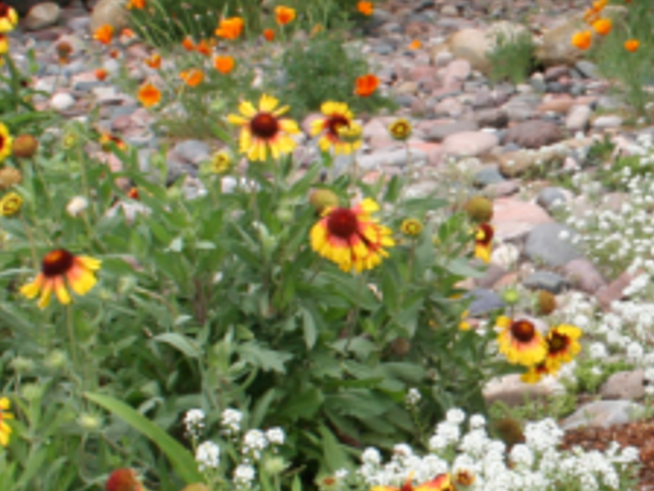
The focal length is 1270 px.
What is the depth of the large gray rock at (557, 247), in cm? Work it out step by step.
Edge pixels: (522, 250), (583, 250)
Real size ≈ 20.9 cm
Size in pixels = 583 - 522 = 61 px
Distance from the camera = focal length * real size / size in pixels = 1270 * 20.9 / 61 = 435.1 cm
